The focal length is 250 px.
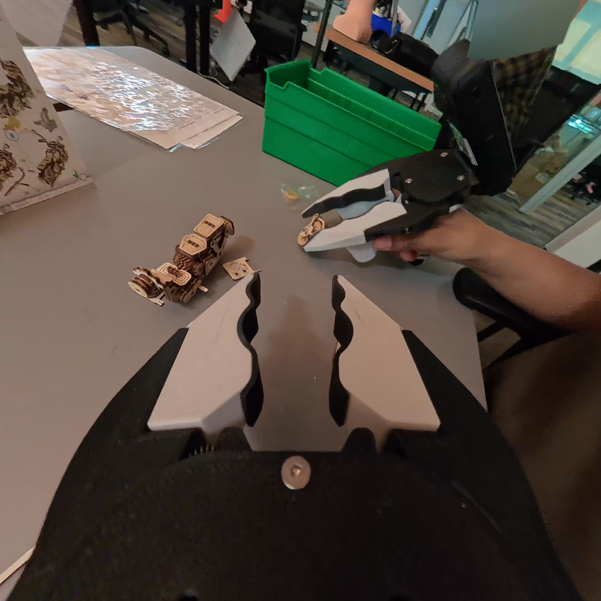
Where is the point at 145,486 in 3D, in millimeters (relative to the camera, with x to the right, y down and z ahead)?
(-30, 36, 49)

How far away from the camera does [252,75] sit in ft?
9.49

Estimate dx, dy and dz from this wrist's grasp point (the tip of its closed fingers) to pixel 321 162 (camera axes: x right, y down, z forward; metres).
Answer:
(0.033, -0.204, 0.246)

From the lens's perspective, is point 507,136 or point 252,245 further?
point 252,245

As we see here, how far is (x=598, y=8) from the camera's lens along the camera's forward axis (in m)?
3.46

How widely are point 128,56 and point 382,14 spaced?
2128 millimetres

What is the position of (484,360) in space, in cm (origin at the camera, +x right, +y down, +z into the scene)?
(74.6, 24.5, 102.5)

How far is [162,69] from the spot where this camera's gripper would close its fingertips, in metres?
0.62

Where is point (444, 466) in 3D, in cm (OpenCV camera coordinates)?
(3.1, 3.6, 5.4)

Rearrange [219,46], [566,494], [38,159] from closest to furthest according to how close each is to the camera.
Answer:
[566,494], [38,159], [219,46]

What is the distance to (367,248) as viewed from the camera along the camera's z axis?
0.890ft

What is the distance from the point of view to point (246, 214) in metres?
0.31

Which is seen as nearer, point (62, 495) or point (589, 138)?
point (62, 495)

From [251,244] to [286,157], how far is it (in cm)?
22.0

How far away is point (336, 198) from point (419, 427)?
0.842ft

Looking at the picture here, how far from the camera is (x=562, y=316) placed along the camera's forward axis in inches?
11.53

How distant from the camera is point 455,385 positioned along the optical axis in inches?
2.85

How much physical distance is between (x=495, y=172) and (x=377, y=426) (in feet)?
0.82

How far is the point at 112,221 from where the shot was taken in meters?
0.24

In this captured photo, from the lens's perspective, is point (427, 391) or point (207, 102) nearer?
point (427, 391)

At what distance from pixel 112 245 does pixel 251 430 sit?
0.20 meters

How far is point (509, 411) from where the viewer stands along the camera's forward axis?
0.24 meters

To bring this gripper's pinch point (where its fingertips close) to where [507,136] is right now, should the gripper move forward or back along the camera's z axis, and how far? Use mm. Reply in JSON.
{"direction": "forward", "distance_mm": 38}

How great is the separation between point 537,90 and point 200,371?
2.28 m

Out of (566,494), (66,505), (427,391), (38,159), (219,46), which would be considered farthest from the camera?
(219,46)

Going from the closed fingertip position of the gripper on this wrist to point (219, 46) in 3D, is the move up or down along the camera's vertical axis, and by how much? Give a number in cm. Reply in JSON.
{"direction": "up", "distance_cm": 244.9}

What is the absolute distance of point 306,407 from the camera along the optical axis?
19.0 cm
